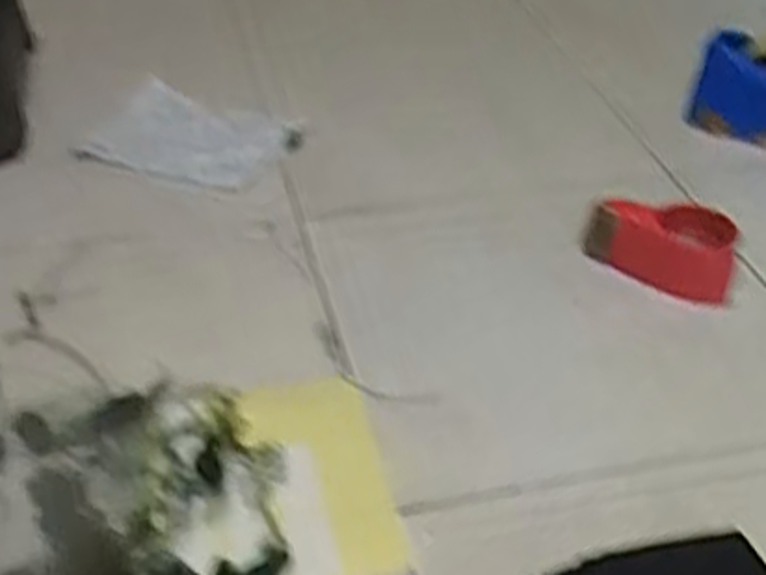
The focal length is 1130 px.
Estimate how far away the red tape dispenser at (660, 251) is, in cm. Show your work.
Opposite edges: (584, 227), (734, 265)
Real span ≈ 13.9 cm
Span in pixels = sqrt((734 - 584)^2 + (265 - 227)^2) = 155 px
Distance = focal length * real span / span in pixels = 1130 * 13.9 / 155 = 101.3 cm
